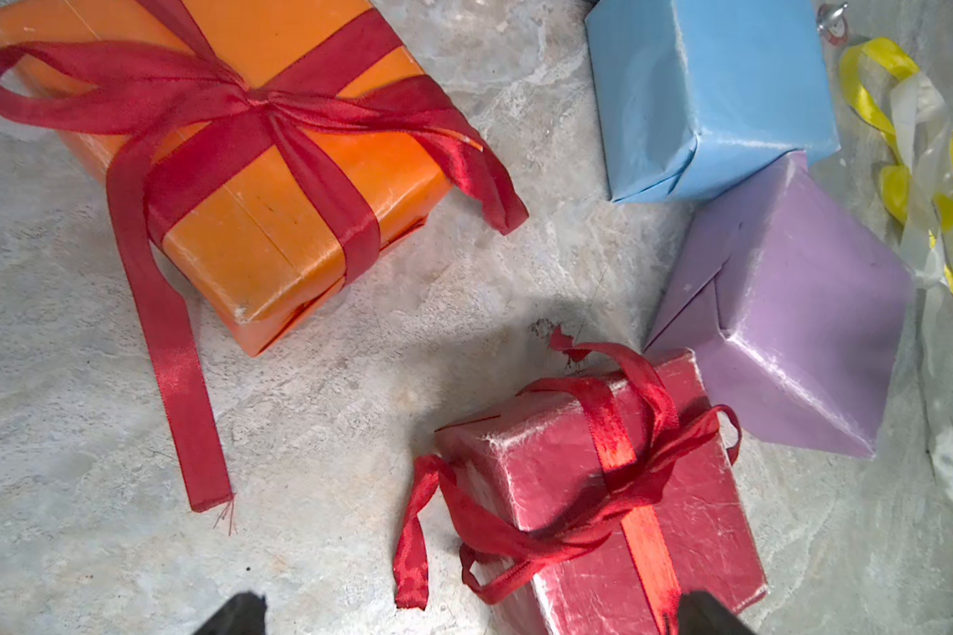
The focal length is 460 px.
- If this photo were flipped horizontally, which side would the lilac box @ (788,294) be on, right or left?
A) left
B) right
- A
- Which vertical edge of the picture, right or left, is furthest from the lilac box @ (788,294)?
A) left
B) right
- A
